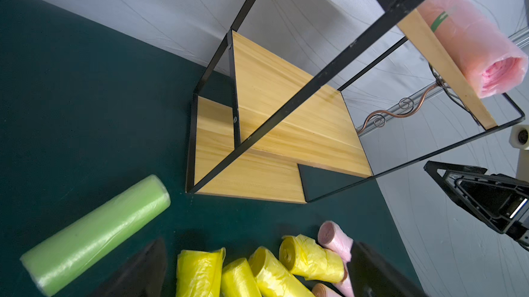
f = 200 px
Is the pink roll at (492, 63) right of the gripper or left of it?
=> right
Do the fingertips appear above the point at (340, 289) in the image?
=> yes
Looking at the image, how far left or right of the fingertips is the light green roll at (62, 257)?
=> 19.2 centimetres left
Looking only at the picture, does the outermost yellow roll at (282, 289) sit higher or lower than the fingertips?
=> lower
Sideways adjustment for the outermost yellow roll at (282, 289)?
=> 3.6 centimetres right
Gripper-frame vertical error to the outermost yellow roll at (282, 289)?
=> 24.1 centimetres down
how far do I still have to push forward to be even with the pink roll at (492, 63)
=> 14.9 centimetres
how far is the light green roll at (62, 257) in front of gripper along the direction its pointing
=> 6.5 centimetres
